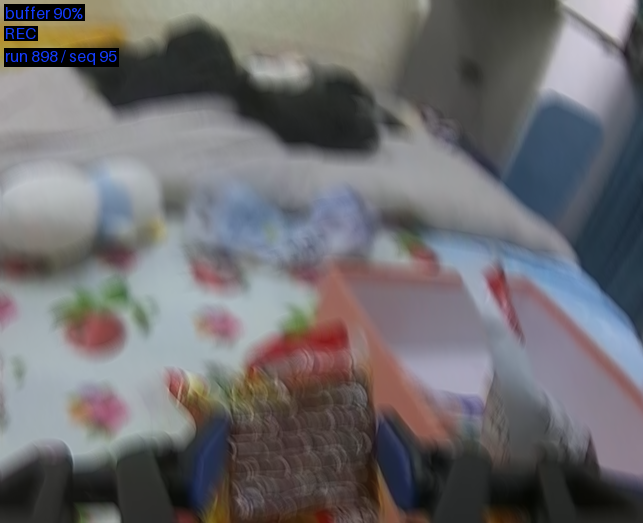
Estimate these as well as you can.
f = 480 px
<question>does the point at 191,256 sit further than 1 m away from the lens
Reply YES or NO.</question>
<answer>NO.</answer>
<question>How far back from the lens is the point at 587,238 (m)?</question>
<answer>2.39</answer>
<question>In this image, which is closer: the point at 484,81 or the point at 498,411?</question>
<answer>point at 498,411</answer>
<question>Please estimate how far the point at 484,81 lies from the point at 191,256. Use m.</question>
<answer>2.01</answer>
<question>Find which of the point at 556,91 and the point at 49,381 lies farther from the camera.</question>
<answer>point at 556,91</answer>
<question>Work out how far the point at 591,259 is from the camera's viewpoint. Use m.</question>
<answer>2.37</answer>
